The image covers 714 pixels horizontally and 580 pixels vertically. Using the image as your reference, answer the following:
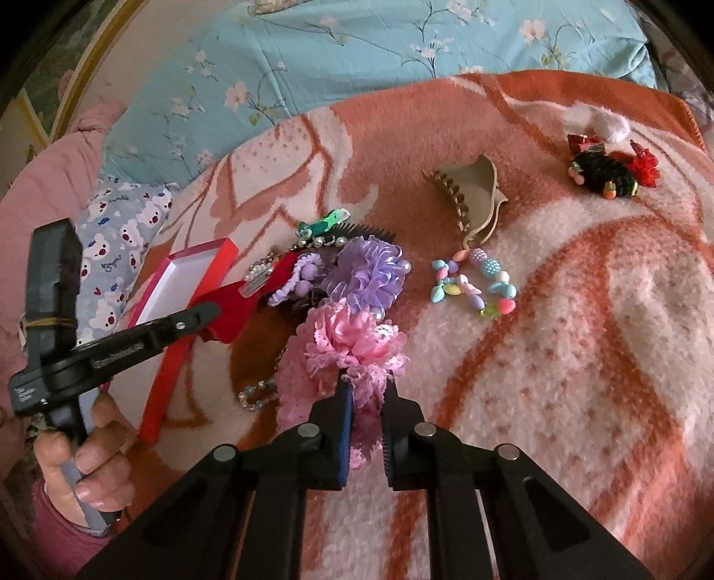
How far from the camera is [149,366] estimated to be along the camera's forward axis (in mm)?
301

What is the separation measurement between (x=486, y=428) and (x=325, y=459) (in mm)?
93

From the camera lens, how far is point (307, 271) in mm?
248

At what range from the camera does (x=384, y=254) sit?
187 mm

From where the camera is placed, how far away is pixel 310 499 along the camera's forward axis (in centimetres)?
13.2

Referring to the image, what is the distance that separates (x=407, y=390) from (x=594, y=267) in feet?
0.51

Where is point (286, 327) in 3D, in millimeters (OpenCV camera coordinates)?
(-74, 21, 259)

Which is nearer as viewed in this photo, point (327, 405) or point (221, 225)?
point (327, 405)

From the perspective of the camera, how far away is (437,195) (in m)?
0.26

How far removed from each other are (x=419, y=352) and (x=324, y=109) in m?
0.43

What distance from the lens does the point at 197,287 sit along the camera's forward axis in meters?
0.29

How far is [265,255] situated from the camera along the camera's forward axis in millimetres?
331

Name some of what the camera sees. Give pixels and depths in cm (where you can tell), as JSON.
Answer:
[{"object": "dark clip", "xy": [607, 174]}, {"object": "bead bracelet", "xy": [473, 286]}, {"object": "pink scrunchie", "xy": [346, 339], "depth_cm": 11.7}]

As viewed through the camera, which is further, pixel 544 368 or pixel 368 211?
pixel 368 211

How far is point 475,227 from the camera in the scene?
181mm

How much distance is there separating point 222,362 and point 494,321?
0.838 feet

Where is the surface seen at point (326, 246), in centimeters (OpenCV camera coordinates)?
(-3.4, -5.5, 25.2)

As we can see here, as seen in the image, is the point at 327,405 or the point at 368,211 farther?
the point at 368,211
